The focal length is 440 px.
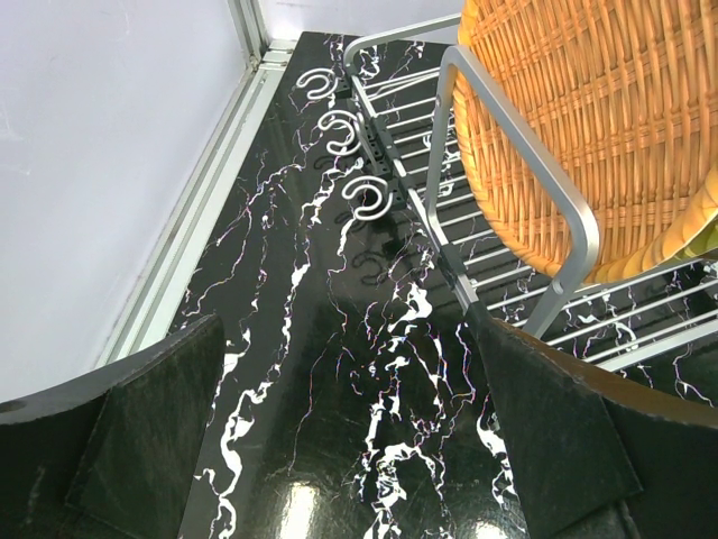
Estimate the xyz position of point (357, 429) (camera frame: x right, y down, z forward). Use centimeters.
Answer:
(-0.3, 13.5, 37.8)

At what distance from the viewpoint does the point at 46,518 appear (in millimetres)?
66

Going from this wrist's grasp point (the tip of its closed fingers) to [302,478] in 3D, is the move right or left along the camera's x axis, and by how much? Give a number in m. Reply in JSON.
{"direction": "left", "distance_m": 0.046}

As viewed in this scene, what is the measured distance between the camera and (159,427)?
0.323 ft

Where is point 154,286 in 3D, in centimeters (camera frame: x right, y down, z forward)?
(-22.7, 1.5, 47.8)

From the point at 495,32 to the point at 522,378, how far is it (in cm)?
19.8

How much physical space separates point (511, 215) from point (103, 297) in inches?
16.47

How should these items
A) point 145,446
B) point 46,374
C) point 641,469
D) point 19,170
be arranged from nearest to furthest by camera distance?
point 641,469, point 145,446, point 19,170, point 46,374

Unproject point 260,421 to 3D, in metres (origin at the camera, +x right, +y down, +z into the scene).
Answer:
(-0.088, 0.131, 0.385)

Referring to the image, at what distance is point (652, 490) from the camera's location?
0.214 ft

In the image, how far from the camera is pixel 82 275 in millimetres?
427

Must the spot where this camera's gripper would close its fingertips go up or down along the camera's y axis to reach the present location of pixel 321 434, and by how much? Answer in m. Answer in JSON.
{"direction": "down", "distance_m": 0.119}

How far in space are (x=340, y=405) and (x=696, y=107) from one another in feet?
1.070

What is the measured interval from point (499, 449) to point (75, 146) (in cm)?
45.9

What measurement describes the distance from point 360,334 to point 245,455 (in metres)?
0.147

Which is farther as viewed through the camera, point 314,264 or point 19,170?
point 314,264

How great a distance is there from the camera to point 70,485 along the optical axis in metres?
0.068

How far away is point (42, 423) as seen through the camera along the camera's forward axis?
0.203ft

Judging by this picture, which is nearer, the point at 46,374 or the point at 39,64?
the point at 39,64

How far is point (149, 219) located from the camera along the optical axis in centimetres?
51.3

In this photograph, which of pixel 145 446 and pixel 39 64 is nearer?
pixel 145 446

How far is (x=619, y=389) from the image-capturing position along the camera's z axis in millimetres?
85

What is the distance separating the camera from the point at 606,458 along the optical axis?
0.076 m

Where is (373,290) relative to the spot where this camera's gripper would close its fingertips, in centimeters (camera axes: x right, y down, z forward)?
(1.4, -0.2, 29.2)

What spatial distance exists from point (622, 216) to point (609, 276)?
0.026 meters

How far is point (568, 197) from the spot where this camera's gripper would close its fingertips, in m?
0.106

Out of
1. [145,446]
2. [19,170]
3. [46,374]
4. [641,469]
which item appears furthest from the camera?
[46,374]
